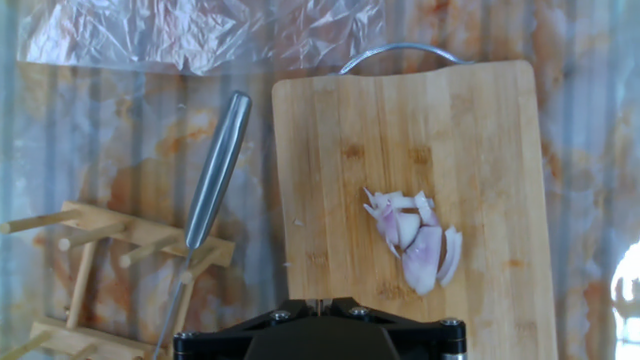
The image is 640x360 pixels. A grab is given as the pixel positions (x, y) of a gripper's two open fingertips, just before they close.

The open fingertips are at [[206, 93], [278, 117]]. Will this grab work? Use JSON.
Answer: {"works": false, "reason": "off_balance"}

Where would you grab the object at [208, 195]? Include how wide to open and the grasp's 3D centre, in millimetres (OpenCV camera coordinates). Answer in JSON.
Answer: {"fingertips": [[198, 162], [247, 176]], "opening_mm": 45, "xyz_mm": [-88, -15, 394]}

